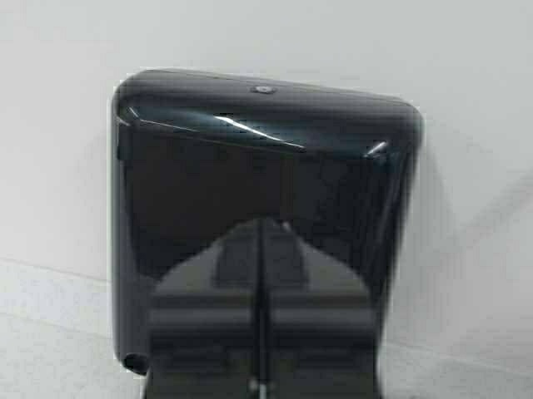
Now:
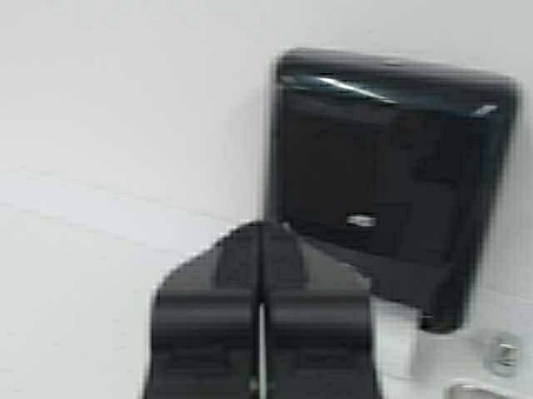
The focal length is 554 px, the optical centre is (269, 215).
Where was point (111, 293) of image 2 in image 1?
out of view
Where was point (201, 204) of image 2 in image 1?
[58, 260]
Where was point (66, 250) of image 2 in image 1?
out of view
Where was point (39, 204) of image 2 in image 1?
out of view
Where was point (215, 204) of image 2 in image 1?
[74, 258]
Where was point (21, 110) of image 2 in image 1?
out of view
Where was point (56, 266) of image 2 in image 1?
out of view
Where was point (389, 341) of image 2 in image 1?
out of view
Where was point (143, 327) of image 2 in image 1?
out of view
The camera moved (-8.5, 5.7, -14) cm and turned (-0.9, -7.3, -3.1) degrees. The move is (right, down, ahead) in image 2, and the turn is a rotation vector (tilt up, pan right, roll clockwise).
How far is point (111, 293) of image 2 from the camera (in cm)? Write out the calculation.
In image 1: out of view, so can't triangulate
Estimated depth ≈ 90.1 cm
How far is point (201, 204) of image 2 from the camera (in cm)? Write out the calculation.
In image 1: (58, 260)
Lens distortion: small
Corrected for the turn = (58, 260) rotated by (0.9, 7.3, 3.1) degrees = (134, 241)
Shift in x = 134 - 201 = -67 px
Pixels from centre = 134 - 269 = -135 px
Depth = (focal length · move right - pixels from centre · move ahead) / shift = (554 · (-8.5) - (-135) · (-14)) / (-67) = (-4709 - 1890) / (-67) = -6599 / (-67) = 98.5 cm
